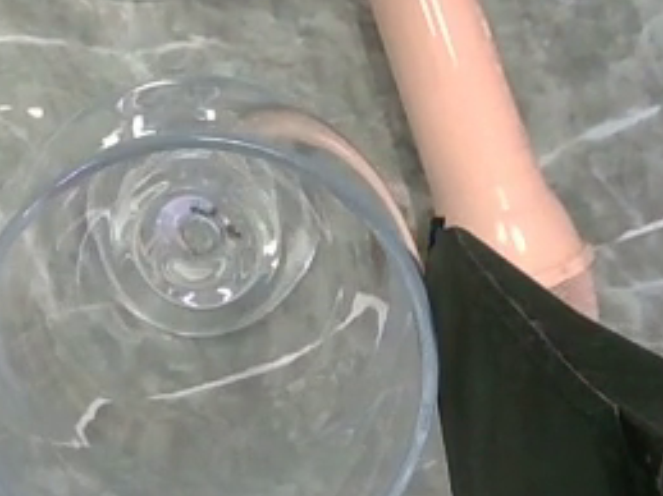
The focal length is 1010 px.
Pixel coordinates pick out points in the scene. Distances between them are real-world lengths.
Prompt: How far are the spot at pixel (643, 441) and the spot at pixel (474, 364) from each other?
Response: 4 centimeters

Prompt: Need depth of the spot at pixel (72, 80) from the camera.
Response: 32 centimeters

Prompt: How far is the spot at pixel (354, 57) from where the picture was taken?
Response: 34 centimeters

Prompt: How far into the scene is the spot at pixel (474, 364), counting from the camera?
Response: 12 centimeters

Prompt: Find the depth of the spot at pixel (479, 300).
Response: 12 centimeters

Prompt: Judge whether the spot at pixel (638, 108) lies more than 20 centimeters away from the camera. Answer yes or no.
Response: Yes

